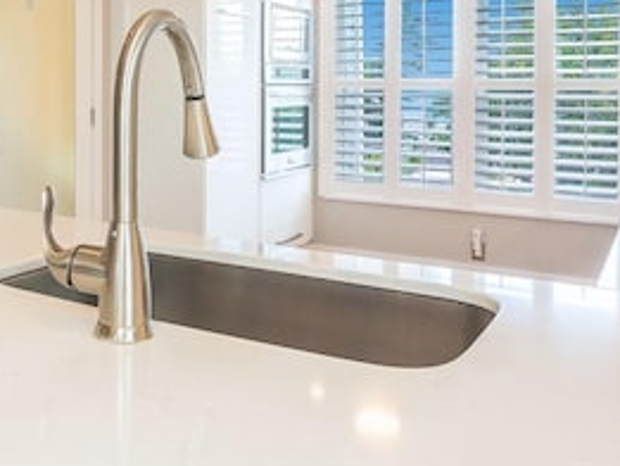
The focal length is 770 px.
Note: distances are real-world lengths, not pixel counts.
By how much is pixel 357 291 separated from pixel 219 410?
23.8 inches

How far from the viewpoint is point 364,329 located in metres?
1.36

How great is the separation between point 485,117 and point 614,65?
730mm

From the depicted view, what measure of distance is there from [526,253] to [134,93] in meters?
4.28

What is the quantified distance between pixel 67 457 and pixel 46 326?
360 millimetres

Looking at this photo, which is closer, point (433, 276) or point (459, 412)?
point (459, 412)

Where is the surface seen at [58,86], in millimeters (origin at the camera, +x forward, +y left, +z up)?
(3768, 1295, 745)

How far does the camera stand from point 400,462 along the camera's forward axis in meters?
0.70

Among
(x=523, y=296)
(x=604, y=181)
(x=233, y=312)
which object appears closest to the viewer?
(x=523, y=296)

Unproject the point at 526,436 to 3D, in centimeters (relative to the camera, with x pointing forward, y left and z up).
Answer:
(77, -18, -17)

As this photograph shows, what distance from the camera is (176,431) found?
2.39 ft

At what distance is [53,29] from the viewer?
3.69m

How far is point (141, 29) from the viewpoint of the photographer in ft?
3.10

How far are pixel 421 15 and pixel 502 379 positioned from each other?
437 centimetres

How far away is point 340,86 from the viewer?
17.1 feet

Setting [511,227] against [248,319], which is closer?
[248,319]

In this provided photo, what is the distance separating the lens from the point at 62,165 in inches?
152

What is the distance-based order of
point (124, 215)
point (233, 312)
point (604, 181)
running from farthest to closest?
point (604, 181) → point (233, 312) → point (124, 215)

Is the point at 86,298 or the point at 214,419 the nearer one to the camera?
the point at 214,419

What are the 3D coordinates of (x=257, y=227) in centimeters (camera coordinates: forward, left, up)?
(464, 33, 4)

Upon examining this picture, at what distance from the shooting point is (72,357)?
2.93ft

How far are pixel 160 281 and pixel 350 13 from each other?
156 inches

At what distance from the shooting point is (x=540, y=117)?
4.82m
